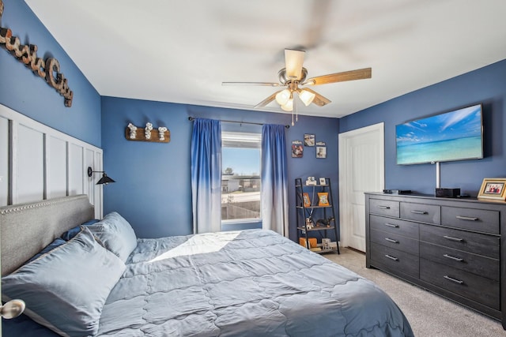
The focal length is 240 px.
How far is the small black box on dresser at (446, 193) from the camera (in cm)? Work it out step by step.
Opposite edges: (435, 192), (460, 193)
Actual span ≈ 27.8 cm
Span in the image = √((460 - 435)² + (193 - 192)²) = 25 px
Depth = focal length · actual span / span in the image = 240 · 27.8 / 25 = 266.9 cm
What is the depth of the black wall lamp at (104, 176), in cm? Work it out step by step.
Opposite edges: (87, 167), (115, 182)
Actual span ≈ 36.2 cm
Span in the image = √((115 - 87)² + (182 - 167)²) = 32 px
Depth = focal length · actual span / span in the image = 240 · 36.2 / 32 = 271.5 cm
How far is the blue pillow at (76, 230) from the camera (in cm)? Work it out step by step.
Opposite edges: (62, 240), (95, 219)
Actual span ≈ 30.8 cm
Span in the image = √((95 - 62)² + (240 - 219)²) = 39 px
Depth = focal length · actual span / span in the image = 240 · 30.8 / 39 = 189.5 cm
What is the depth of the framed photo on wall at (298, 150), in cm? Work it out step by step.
Opposite edges: (297, 140), (297, 158)
Actual span ≈ 32.2 cm
Span in the image = 158 - 140 = 18 px
Depth = focal length · actual span / span in the image = 240 · 32.2 / 18 = 429.3 cm
